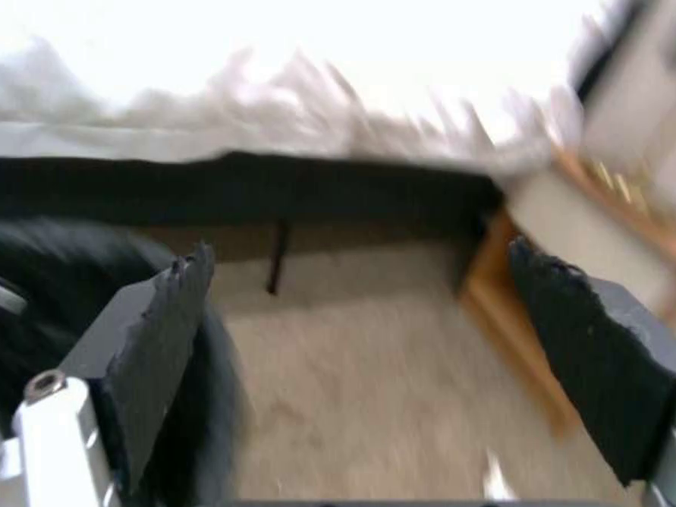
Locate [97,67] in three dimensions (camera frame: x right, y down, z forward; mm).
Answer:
(-295, -172, 447)

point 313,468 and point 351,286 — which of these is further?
point 351,286

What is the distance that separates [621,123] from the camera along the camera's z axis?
1.117m

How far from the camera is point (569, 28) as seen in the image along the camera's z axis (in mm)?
1039

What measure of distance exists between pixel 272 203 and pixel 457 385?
1.852 feet

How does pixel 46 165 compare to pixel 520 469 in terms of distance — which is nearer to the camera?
pixel 46 165

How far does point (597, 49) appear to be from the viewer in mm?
1142

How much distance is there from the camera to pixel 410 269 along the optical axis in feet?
3.902

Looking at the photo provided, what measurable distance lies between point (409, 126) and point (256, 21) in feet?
1.191

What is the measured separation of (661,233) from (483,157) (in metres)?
0.368

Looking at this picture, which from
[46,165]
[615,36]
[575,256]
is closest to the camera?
[46,165]

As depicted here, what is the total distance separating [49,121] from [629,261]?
105.5cm

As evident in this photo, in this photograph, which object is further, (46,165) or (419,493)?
(419,493)

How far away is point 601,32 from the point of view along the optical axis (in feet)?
3.652

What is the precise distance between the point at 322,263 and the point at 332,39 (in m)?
0.552

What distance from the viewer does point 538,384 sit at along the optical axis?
989 mm

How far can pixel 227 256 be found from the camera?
965mm

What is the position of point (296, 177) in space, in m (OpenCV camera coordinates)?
(-0.086, -0.118, 0.769)

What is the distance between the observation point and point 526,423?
2.994ft

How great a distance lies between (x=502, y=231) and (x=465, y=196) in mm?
138

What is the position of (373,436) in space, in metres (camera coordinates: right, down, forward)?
(0.074, 0.283, 0.753)

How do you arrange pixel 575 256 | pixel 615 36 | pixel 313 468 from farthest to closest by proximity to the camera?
pixel 615 36 > pixel 575 256 > pixel 313 468

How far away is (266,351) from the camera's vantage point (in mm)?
809
